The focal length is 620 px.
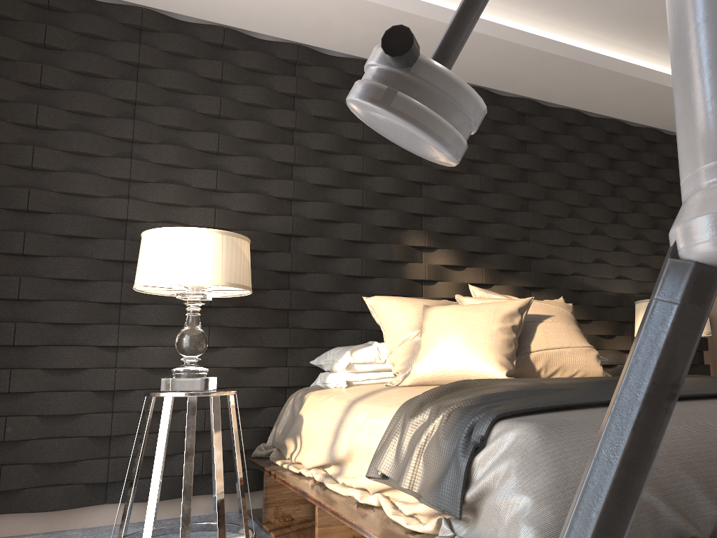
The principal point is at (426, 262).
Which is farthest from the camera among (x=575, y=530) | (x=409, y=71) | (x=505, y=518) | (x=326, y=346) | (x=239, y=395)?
(x=326, y=346)

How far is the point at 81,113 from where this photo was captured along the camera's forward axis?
9.63 ft

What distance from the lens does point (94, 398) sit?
2.77 m

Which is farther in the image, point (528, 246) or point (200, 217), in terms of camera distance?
point (528, 246)

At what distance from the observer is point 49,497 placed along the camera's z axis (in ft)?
8.58

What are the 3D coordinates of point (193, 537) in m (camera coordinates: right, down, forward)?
(-0.97, 1.14, 2.56)

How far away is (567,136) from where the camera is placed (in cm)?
433

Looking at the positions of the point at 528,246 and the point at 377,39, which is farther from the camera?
the point at 528,246

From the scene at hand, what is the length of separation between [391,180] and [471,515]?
94.0 inches

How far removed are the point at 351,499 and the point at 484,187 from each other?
92.6 inches

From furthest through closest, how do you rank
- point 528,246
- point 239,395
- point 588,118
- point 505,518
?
point 588,118, point 528,246, point 239,395, point 505,518

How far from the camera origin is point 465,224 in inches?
150

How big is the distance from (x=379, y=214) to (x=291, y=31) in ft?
3.62

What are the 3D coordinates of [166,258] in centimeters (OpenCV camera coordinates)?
(-100, -2, 237)

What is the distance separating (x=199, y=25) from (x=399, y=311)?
1.86 metres

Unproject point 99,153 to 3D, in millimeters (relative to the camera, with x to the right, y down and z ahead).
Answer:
(-1547, -520, 2919)

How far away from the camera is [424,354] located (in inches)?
99.6

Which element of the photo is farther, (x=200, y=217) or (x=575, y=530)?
(x=200, y=217)

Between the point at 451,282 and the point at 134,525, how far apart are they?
2.03 m

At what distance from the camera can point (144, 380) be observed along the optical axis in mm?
2875

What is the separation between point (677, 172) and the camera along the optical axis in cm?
478

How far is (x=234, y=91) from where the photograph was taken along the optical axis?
10.8 ft

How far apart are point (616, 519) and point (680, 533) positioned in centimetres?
127
